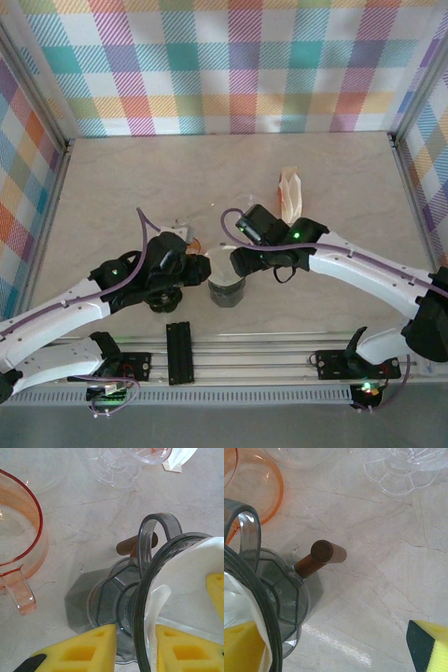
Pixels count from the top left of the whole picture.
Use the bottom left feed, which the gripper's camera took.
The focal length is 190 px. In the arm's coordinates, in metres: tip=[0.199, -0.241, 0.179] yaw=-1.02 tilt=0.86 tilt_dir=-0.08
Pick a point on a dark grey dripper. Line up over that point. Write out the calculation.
Dark grey dripper: pixel (146, 586)
Where the gripper would land: (134, 634)
Error right in the image ~ 0.003 m
Error up in the image ~ 0.023 m
Image right, in the arm's axes = (cos(yaw), sin(yaw)) = (cos(-1.02), sin(-1.02)) = (0.523, -0.852)
Image up, in the arm's axes = (-sin(yaw), cos(yaw)) = (0.852, 0.523)
Move = error right * image right + error up * image up = 0.003 * (0.523, -0.852) + 0.023 * (0.852, 0.523) = (0.021, 0.009) m
Target = tip + move = (0.199, -0.241) + (0.021, 0.009) = (0.220, -0.232) m
Length of the move = sqrt(0.021**2 + 0.009**2) = 0.023 m
Lined up already (within 0.02 m)? 0.023 >= 0.02, so no
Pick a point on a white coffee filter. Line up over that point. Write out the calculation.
White coffee filter: pixel (207, 567)
Where the gripper would land: (134, 634)
Error right in the image ~ 0.060 m
Error up in the image ~ 0.038 m
Image right, in the arm's axes = (cos(yaw), sin(yaw)) = (cos(-1.02), sin(-1.02)) = (0.523, -0.852)
Image up, in the arm's axes = (-sin(yaw), cos(yaw)) = (0.852, 0.523)
Move = error right * image right + error up * image up = 0.060 * (0.523, -0.852) + 0.038 * (0.852, 0.523) = (0.064, -0.031) m
Target = tip + move = (0.199, -0.241) + (0.064, -0.031) = (0.263, -0.272) m
Length of the move = sqrt(0.064**2 + (-0.031)**2) = 0.071 m
Lined up already (within 0.02 m)? 0.071 >= 0.02, so no
